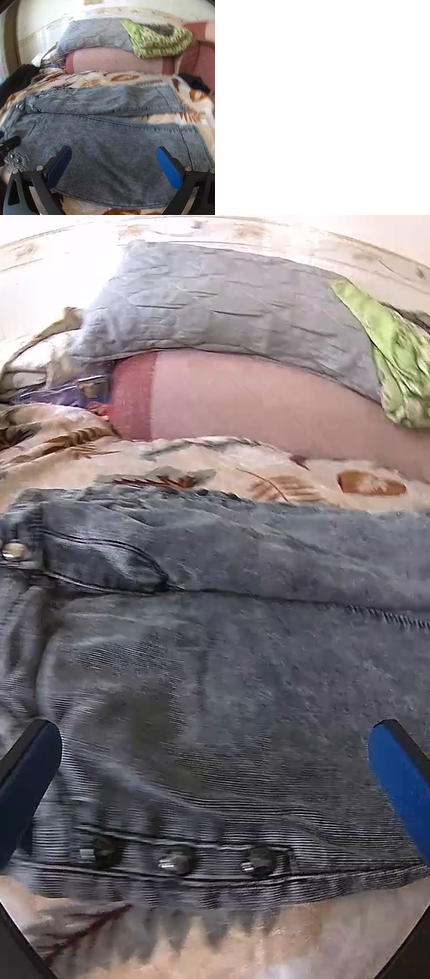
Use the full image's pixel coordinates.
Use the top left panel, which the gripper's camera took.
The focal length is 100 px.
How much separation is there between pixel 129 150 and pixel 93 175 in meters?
0.08

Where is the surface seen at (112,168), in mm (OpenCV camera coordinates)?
(7, 98, 144)

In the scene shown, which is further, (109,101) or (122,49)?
(122,49)

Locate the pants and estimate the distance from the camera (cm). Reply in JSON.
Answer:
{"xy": [111, 145], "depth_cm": 18.3}

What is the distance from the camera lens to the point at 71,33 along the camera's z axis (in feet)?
1.89

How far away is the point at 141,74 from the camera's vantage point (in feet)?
1.73

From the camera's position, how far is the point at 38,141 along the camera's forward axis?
188 mm

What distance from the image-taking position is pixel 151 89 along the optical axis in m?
0.34

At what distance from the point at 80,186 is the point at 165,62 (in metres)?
0.74

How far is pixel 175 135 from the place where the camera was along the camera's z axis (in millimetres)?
177

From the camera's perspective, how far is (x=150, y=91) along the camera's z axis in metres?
0.33

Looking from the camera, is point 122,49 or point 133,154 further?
point 122,49

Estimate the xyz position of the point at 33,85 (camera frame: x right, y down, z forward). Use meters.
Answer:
(-0.512, -0.165, 0.555)

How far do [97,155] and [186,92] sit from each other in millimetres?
442

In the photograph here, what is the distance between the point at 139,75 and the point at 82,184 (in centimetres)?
53.9

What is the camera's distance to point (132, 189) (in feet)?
0.36

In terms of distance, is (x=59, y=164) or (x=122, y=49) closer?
(x=59, y=164)

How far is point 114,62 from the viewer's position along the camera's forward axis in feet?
2.01
